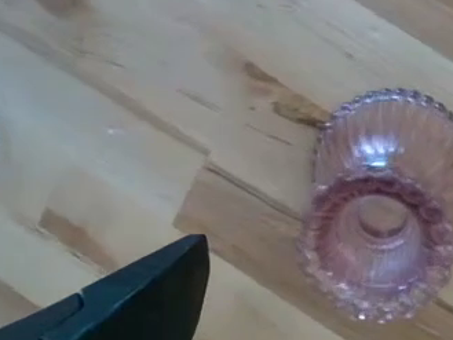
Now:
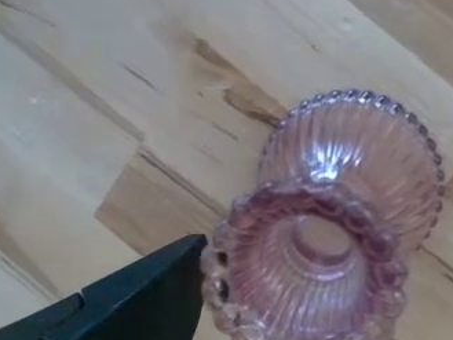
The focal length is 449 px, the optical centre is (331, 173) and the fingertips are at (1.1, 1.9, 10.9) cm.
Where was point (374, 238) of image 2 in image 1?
[427, 206]
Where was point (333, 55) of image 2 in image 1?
[365, 61]
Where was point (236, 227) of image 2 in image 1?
[319, 211]
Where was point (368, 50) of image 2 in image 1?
[395, 52]
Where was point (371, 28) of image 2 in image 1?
[395, 33]
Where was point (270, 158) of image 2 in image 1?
[323, 156]
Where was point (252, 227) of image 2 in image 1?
[330, 210]
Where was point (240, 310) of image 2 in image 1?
[327, 275]
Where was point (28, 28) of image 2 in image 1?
[101, 72]
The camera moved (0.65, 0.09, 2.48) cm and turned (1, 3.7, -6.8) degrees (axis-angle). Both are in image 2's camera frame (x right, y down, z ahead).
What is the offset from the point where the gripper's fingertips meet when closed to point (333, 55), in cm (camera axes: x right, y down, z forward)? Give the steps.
In image 1: (365, 61)
Lens distortion: small
With the camera's turn undone = (365, 61) rotated by (-1, -3.7, 6.8) degrees = (348, 73)
Parallax in y = 73 − 55 = 18 px
Pixels from centre = 73 − 173 = -100 px
Depth = (focal length × move down − pixels from centre × move ahead) / parallax = (449 × 0.09 − (-100) × 2.48) / 18 = (40.41 − (-248)) / 18 = 288.41 / 18 = 16.0 cm
Right of the camera = (x − centre x) × depth / focal length = (333 − 331) × 16.0 / 449 = 0.1 cm
Down from the camera = (y − centre y) × depth / focal length = (55 − 173) × 16.0 / 449 = -4.2 cm
From the fingertips = (right, down, depth) − fingertips = (0.1, -4.2, 16.0) − (1.1, 1.9, 10.9) = (-1.0, -6.1, 5.1) cm
If I closed now, would that point be between the fingertips? no
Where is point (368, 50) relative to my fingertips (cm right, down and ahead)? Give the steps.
In image 1: (395, 52)
Lens distortion: small
With the camera's turn undone = (395, 52) rotated by (-1, -3.7, 6.8) degrees = (379, 68)
Parallax in y = 68 − 50 = 18 px
Pixels from centre = 68 − 173 = -105 px
Depth = (focal length × move down − pixels from centre × move ahead) / parallax = (449 × 0.09 − (-105) × 2.48) / 18 = (40.41 − (-260.4)) / 18 = 300.81 / 18 = 16.7 cm
Right of the camera = (x − centre x) × depth / focal length = (368 − 331) × 16.7 / 449 = 1.4 cm
Down from the camera = (y − centre y) × depth / focal length = (50 − 173) × 16.7 / 449 = -4.6 cm
From the fingertips = (right, down, depth) − fingertips = (1.4, -4.6, 16.7) − (1.1, 1.9, 10.9) = (0.3, -6.5, 5.8) cm
If I closed now, would that point be between the fingertips? no
